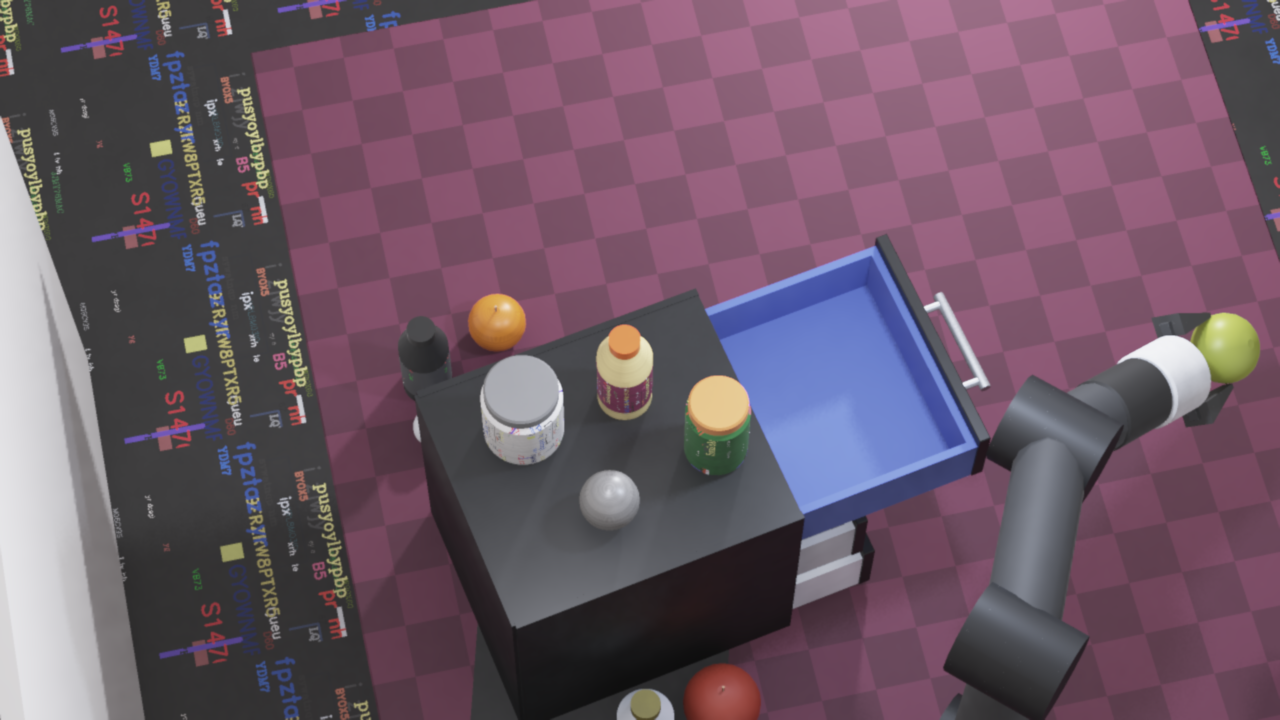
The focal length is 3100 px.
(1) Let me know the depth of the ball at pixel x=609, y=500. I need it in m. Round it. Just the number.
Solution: 2.9
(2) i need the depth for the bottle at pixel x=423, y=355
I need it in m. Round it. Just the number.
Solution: 3.2
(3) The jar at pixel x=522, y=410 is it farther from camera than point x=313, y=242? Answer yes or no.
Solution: no
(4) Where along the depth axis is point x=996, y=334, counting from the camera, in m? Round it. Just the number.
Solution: 3.3
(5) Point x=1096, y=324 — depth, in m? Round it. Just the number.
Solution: 3.4
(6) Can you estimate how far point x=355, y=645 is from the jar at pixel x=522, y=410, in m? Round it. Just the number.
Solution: 1.1
